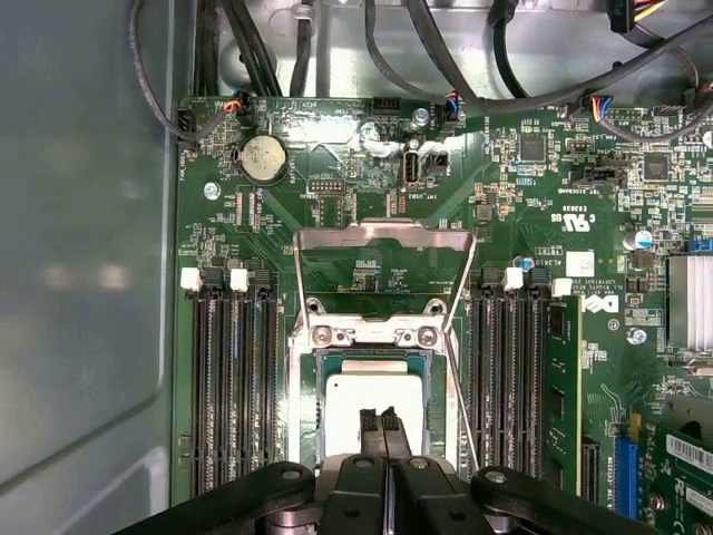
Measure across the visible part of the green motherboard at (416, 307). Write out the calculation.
True span ≈ 22.4 cm
Edge pixels: (175, 293), (669, 323)
Span in the image = √((669 − 175)² + (323 − 293)²) = 495 px
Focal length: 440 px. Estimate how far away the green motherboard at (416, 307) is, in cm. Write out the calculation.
Distance = focal length × true span / span in the image = 440 × 22.4 / 495 = 19.9 cm
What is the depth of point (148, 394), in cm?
17.9
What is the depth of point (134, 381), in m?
0.166
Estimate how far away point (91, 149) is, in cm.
13.7
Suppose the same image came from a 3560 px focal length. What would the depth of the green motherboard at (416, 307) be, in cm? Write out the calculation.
Distance = focal length × true span / span in the image = 3560 × 22.4 / 495 = 161.1 cm
